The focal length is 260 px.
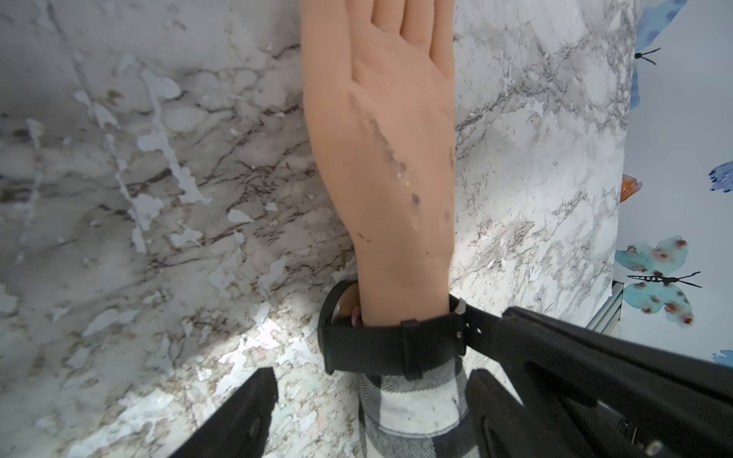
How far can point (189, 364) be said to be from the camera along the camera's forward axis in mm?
106

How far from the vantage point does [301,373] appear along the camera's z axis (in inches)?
5.35

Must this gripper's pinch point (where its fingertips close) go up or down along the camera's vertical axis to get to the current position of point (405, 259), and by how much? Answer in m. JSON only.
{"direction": "up", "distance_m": 0.040}

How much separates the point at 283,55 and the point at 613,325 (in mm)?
733

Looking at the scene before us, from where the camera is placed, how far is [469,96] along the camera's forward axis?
18.4 cm

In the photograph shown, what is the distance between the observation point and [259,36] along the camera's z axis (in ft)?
0.34

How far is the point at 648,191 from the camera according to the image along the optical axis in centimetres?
45.2

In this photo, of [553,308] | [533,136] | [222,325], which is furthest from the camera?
[553,308]

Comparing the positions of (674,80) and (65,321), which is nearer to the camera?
(65,321)

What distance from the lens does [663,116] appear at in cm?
40.5

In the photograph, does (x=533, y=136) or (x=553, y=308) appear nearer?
(x=533, y=136)

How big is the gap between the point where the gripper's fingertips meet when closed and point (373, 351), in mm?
18

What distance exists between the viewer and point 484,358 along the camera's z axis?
0.24m

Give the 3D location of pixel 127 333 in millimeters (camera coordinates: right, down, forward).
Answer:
(-88, 34, 94)

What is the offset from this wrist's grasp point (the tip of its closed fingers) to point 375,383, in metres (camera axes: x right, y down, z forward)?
(0.003, 0.015, 0.025)

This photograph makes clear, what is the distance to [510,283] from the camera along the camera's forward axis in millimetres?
256

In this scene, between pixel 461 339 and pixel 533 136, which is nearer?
pixel 461 339

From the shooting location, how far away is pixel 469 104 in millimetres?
185

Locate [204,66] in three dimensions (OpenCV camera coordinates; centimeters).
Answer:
(-6.2, -5.8, 9.6)

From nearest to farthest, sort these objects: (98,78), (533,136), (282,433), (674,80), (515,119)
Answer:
(98,78)
(282,433)
(515,119)
(533,136)
(674,80)

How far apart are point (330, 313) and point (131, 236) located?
0.274ft

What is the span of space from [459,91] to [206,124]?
0.16 metres

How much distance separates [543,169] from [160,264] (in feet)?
1.04

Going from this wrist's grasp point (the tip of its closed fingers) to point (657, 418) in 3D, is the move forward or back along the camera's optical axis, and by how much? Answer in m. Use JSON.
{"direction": "back", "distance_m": 0.029}

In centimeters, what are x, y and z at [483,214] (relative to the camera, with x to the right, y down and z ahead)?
(9.5, -1.5, 21.4)
